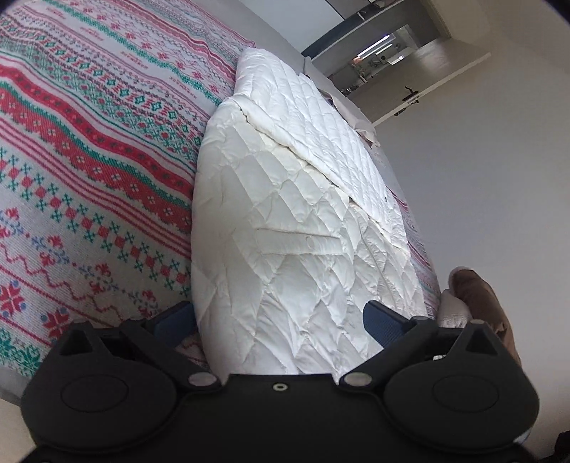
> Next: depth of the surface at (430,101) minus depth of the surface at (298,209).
The surface at (430,101) sits 1534 millimeters further back.
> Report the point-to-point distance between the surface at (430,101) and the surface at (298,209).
Best guess: 2343 millimeters.
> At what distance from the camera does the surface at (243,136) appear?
I'd say 247 millimeters.
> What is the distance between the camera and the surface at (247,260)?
I'd estimate 167 millimeters.
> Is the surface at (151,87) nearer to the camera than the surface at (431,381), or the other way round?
It looks like the surface at (431,381) is nearer.
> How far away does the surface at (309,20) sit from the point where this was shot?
Looks like 1561 millimeters.
